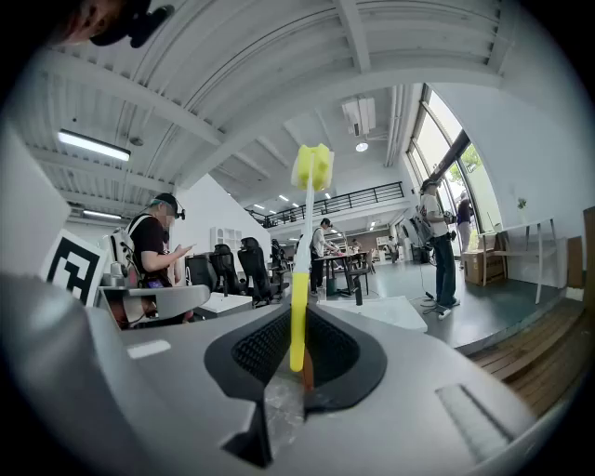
- depth reading for the point at (347, 146): 18.6 feet.
- camera depth of the handle located at (297, 317): 0.3 feet.
- the handle located at (297, 317) to the point at (378, 150) dist: 25.2 feet.
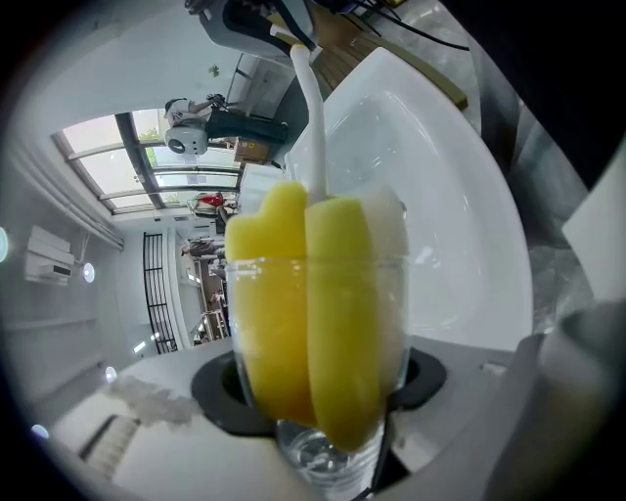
- depth reading for the point at (352, 120): 0.9 feet.
- camera depth of the point at (435, 291): 0.6 feet.
- the point at (435, 291) to the point at (352, 120) dist: 1.3 feet.
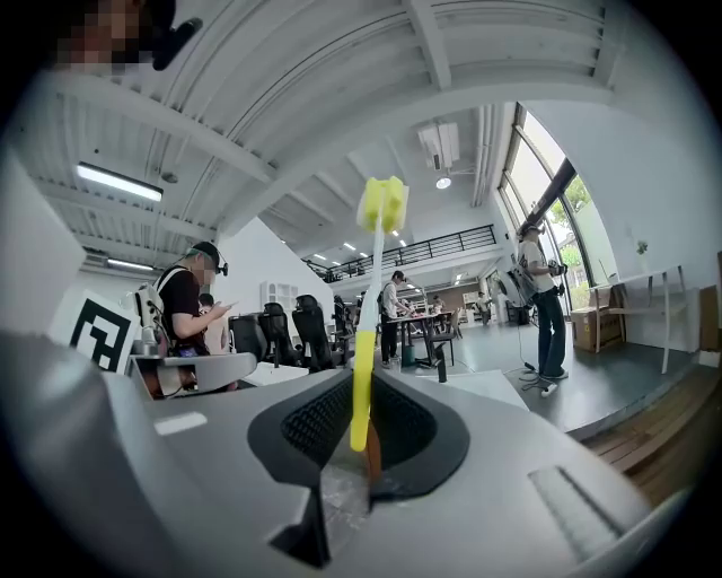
- depth reading for the point at (263, 270): 11.5 feet.
- camera depth of the point at (348, 244): 27.9 feet.
- the point at (358, 181) to the point at (348, 244) dist: 10.7 feet.
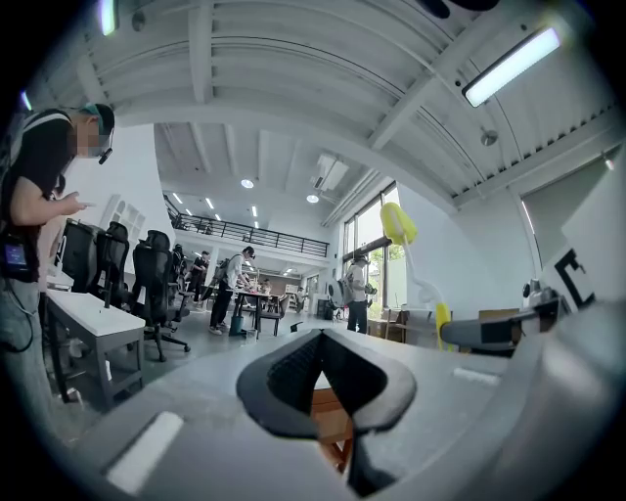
- depth reading for the point at (380, 130): 3.9 feet.
- camera depth of the brush located at (398, 224): 0.7 feet.
- the brush located at (398, 224) to the point at (387, 292) dist: 12.9 feet.
